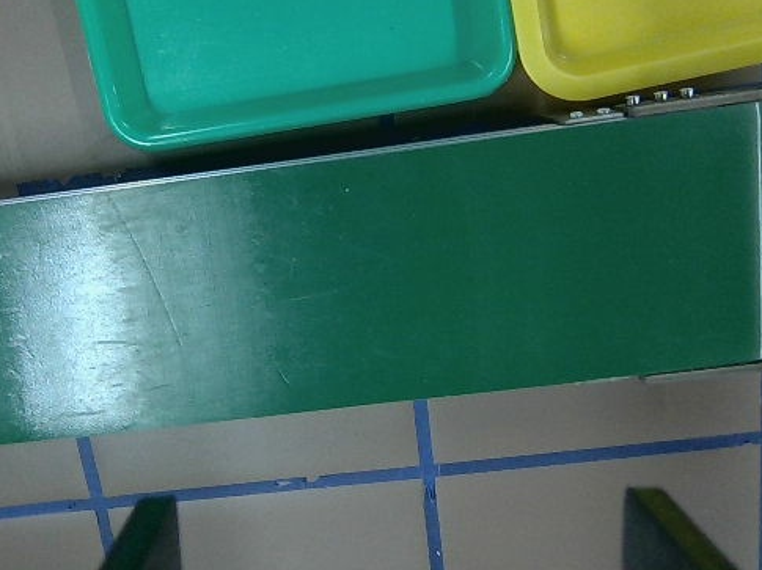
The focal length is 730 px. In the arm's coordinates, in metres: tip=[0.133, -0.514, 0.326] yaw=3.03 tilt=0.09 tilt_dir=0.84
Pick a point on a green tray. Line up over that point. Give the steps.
Green tray: at (256, 0)
Going straight down, the gripper lands at: (387, 263)
Error right in the image ≈ -0.078 m
Error up in the image ≈ 0.153 m
Image right, in the arm's axes = (cos(yaw), sin(yaw)) = (cos(3.03), sin(3.03)) = (-0.994, 0.111)
Image up, in the arm's axes = (-sin(yaw), cos(yaw)) = (-0.111, -0.994)
Move = error right * image right + error up * image up = -0.078 * (-0.994, 0.111) + 0.153 * (-0.111, -0.994) = (0.061, -0.161) m
Goal = tip + move = (0.133, -0.514) + (0.061, -0.161) = (0.194, -0.675) m
Length of the move = sqrt(0.061^2 + (-0.161)^2) = 0.172 m
Lined up before the move (within 0.02 m)? 0.172 >= 0.02, so no
